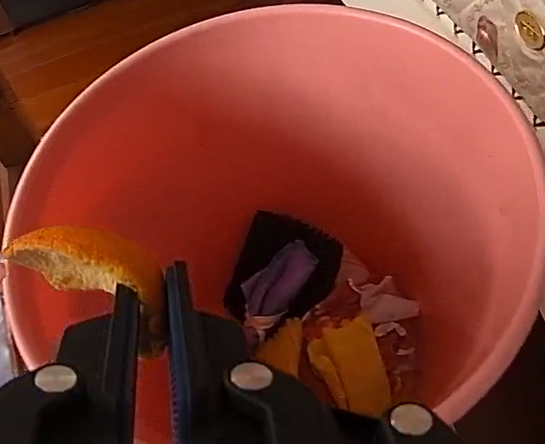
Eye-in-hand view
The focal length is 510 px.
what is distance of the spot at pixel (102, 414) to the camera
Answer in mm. 77 millimetres.
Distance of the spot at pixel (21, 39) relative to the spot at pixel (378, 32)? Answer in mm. 1285 millimetres.
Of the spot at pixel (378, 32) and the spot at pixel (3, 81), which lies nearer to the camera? The spot at pixel (378, 32).
